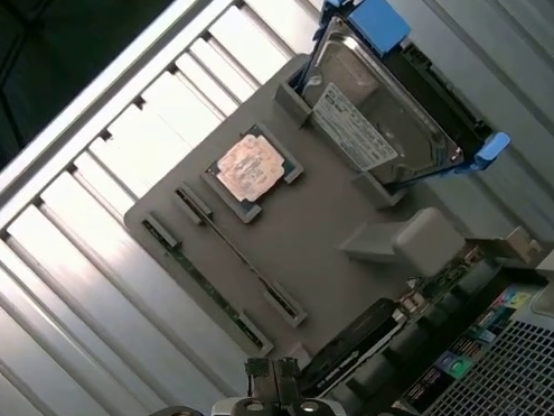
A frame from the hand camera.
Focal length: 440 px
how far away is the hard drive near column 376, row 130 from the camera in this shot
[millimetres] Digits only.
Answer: 278
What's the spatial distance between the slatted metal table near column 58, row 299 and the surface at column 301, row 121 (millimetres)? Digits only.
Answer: 249
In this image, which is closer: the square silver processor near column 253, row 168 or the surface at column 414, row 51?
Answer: surface at column 414, row 51
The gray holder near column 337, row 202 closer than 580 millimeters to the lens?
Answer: yes
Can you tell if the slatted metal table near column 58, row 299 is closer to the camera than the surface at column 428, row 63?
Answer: no
